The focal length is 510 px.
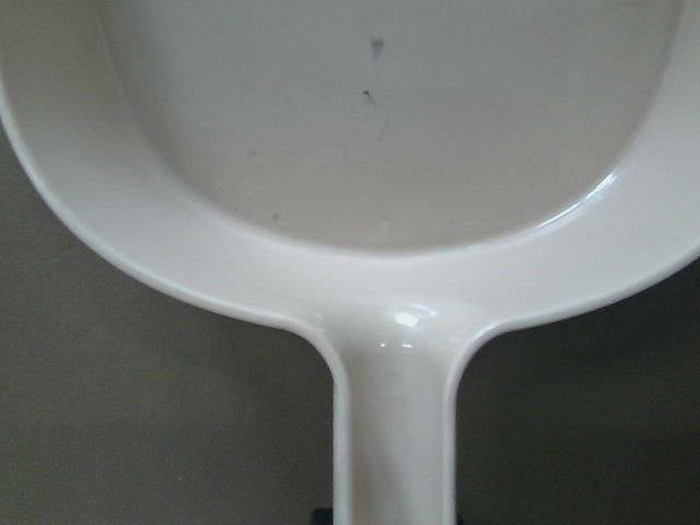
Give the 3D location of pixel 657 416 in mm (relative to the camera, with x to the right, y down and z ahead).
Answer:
(119, 58, 196)

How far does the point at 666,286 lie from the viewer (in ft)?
0.621

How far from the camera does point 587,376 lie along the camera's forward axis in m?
0.194

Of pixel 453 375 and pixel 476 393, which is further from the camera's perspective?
pixel 476 393

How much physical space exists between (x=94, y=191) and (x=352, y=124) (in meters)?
0.090

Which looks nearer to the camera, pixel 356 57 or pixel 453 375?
pixel 453 375

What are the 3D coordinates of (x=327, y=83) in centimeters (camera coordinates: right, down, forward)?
(-0.8, -6.5, 18.3)

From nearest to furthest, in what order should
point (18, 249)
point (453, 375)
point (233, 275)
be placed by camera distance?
point (453, 375)
point (233, 275)
point (18, 249)

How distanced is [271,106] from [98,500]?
166 mm

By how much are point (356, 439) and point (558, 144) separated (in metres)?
0.126

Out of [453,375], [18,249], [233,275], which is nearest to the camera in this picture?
[453,375]

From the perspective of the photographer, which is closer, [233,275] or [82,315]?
[233,275]

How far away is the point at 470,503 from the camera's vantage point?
0.200 m

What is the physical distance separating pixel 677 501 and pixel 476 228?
0.136 m

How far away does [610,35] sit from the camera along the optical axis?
0.584 ft

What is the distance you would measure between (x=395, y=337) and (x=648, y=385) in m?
0.113

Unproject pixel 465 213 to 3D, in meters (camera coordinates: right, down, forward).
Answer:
(0.042, -0.019, 0.188)

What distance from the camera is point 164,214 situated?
17.5 centimetres

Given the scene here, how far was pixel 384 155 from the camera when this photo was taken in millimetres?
186

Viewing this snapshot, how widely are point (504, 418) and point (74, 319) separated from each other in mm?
167

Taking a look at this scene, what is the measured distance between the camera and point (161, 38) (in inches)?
7.05

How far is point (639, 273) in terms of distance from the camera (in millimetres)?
151

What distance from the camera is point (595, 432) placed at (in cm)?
19.6
